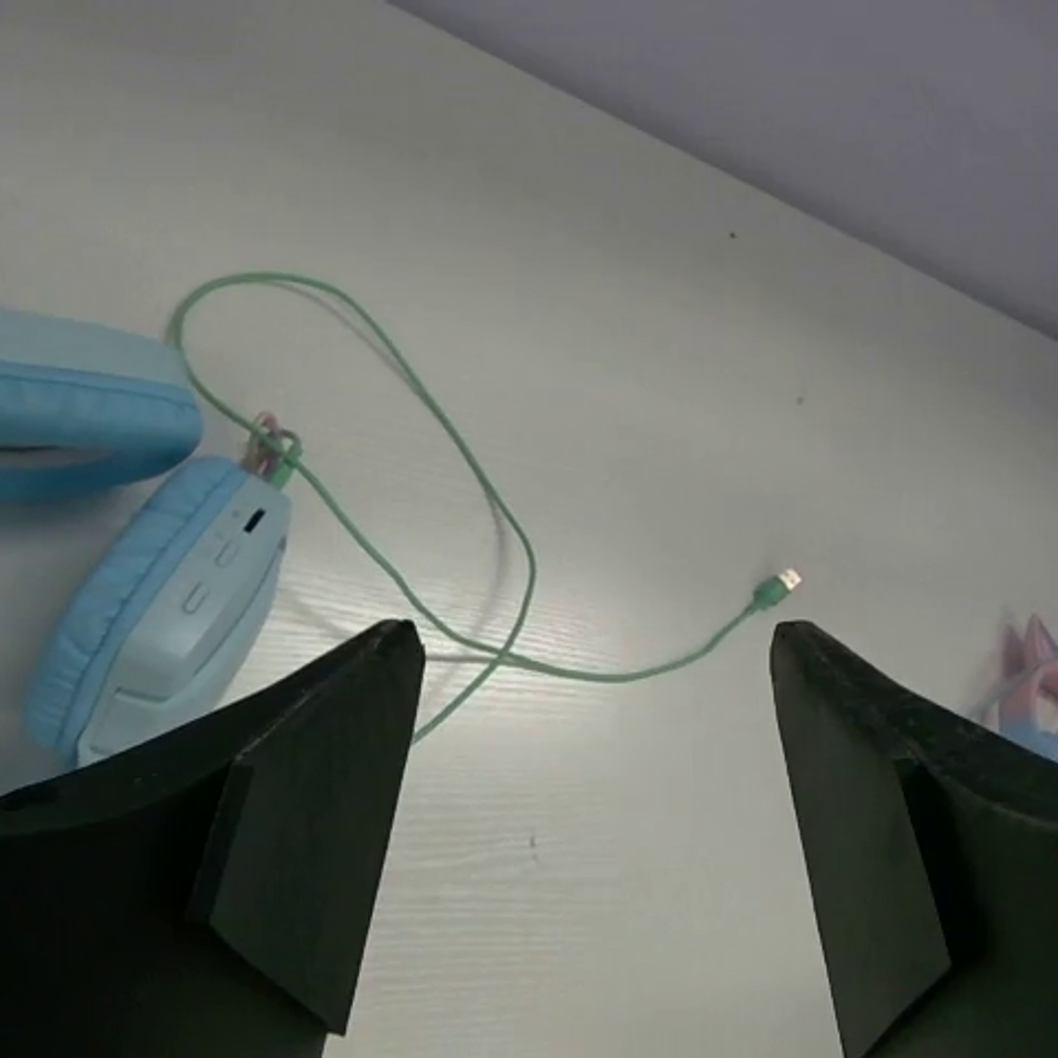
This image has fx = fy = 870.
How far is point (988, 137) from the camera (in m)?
0.665
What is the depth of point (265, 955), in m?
0.088
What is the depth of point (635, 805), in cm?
46.1
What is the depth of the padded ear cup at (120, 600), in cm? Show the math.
Actual size ≈ 11.1 cm
Endpoints: (34, 736), (212, 457)
Size in the image = √((212 - 34)² + (736 - 457)²) = 331 px
Distance from the camera = focal length · actual size / size in the image = 870 · 11.1 / 331 = 29.2 cm
